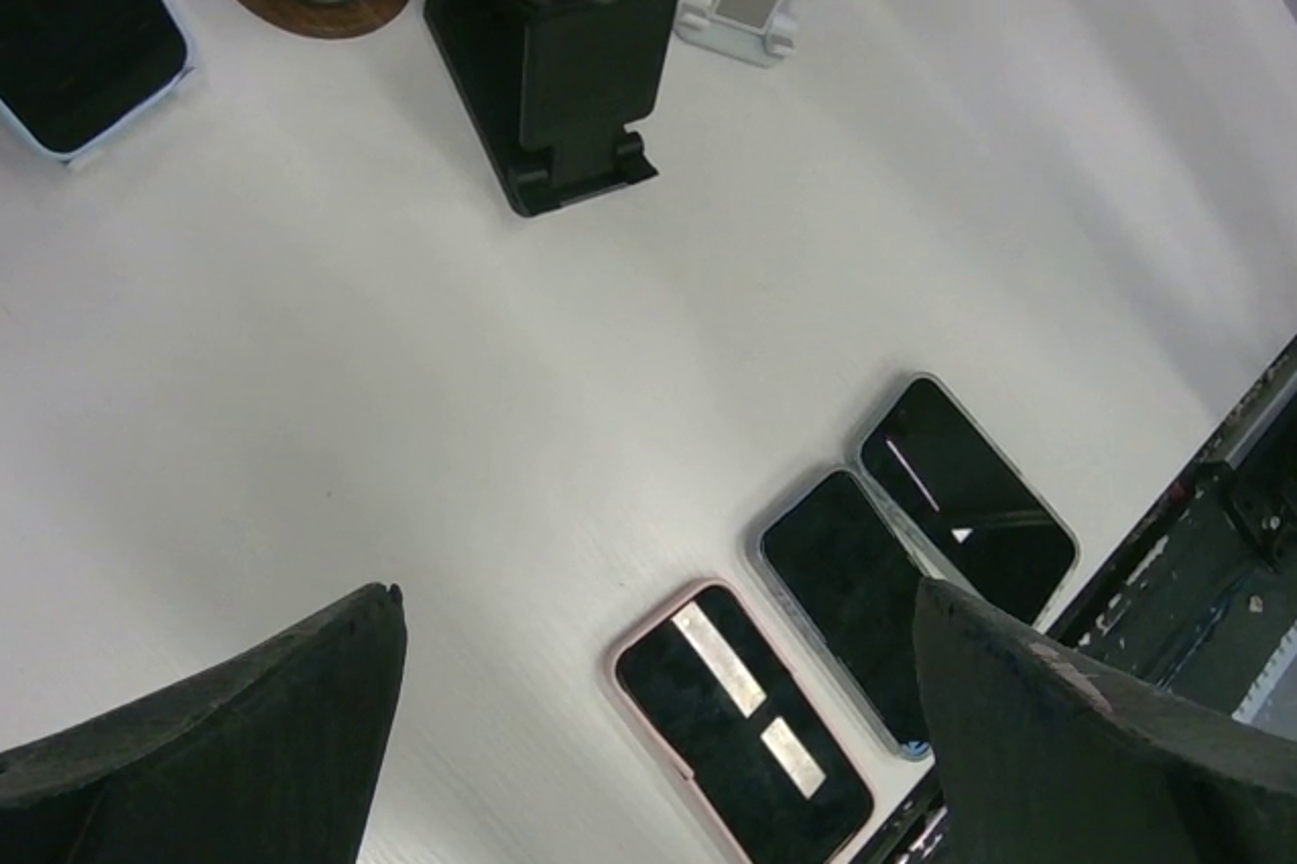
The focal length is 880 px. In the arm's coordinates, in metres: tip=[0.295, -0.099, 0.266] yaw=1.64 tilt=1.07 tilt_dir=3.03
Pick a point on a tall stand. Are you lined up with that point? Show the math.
Tall stand: at (588, 90)
Going straight down, the gripper lands at: (476, 616)
Gap right in the image: about 0.031 m
Gap up in the image: about 0.218 m
Image right, in the arm's axes = (cos(yaw), sin(yaw)) = (cos(1.64), sin(1.64)) = (-0.069, 0.998)
Image up, in the arm's axes = (-sin(yaw), cos(yaw)) = (-0.998, -0.069)
Move = gap right * image right + gap up * image up = 0.031 * (-0.069, 0.998) + 0.218 * (-0.998, -0.069) = (-0.220, 0.016) m
Target = tip + move = (0.295, -0.099) + (-0.220, 0.016) = (0.075, -0.083) m
Distance to move = sqrt((-0.220)^2 + 0.016^2) = 0.221 m
Lined up (within 0.02 m)? 0.221 >= 0.02, so no
